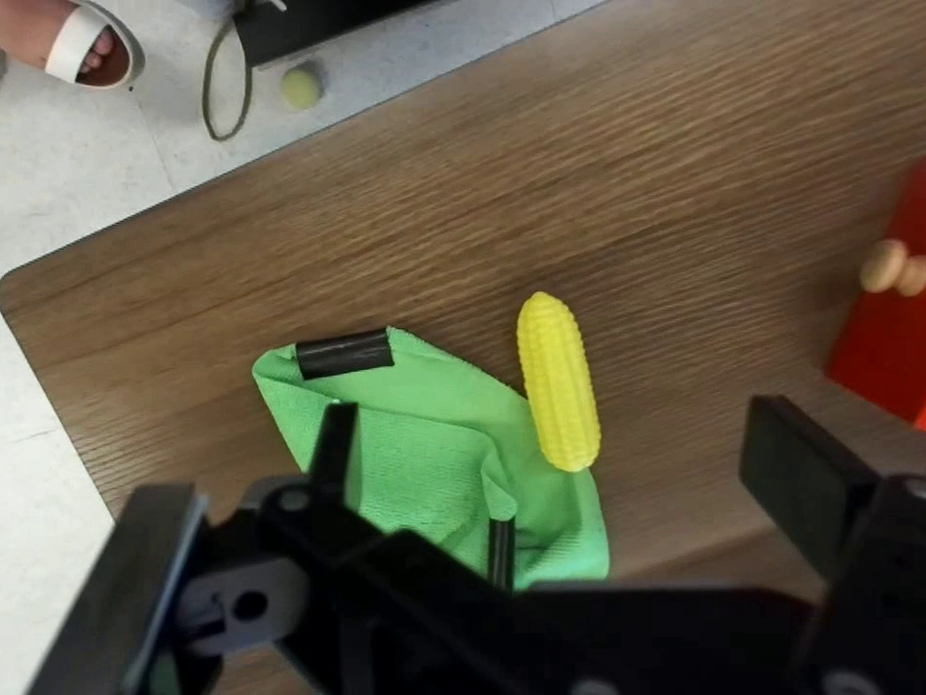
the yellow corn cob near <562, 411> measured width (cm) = 3
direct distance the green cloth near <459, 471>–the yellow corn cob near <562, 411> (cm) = 8
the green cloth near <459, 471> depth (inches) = 15
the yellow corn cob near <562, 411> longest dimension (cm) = 9
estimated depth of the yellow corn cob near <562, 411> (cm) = 35
